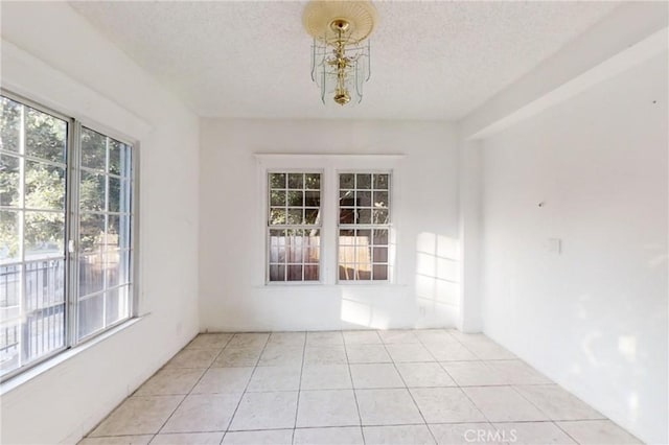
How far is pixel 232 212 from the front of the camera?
4000 millimetres

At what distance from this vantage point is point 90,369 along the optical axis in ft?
6.93

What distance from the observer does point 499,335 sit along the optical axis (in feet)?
11.8

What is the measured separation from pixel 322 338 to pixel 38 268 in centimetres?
277

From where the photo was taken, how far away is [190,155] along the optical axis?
12.2ft

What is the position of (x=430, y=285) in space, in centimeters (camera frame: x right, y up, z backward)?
(127, -84, -411)

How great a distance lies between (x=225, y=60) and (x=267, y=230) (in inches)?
82.0

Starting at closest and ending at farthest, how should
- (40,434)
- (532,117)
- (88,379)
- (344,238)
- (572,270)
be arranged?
(40,434), (88,379), (572,270), (532,117), (344,238)

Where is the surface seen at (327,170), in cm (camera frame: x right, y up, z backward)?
(-9, 67, -404)

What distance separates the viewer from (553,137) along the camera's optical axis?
2771 millimetres

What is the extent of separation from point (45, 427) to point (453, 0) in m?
3.43

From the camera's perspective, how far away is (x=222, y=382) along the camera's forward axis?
2.76 m

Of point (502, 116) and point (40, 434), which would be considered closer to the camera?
point (40, 434)

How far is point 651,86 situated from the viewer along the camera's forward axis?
197 cm

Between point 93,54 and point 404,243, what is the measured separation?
3.55 meters

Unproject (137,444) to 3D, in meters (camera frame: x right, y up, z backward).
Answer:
(-1.27, -1.43, -1.99)

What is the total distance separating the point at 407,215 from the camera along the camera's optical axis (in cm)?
409

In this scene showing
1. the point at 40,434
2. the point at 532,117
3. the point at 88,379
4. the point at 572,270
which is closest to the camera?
the point at 40,434

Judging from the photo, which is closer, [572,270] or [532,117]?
[572,270]

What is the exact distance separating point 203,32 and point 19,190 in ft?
4.93

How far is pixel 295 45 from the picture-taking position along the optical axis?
2.34 meters

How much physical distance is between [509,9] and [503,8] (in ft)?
0.15

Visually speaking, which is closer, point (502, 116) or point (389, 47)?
point (389, 47)
